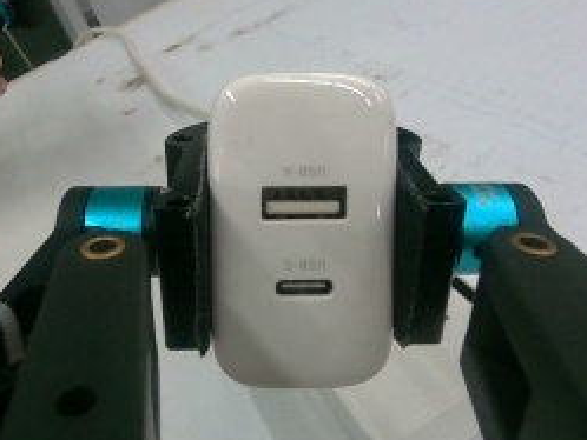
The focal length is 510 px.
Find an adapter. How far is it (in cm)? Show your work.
Location: (300, 154)
Opposite edges: (301, 74), (301, 387)
Apparent span = 387 − 74 = 313 px
True span ≈ 5.7 cm
Depth = focal length × true span ÷ apparent span = 510 × 5.7 ÷ 313 = 9.3 cm
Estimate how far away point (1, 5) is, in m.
0.28
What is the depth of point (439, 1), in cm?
41.2
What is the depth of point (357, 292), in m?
0.09
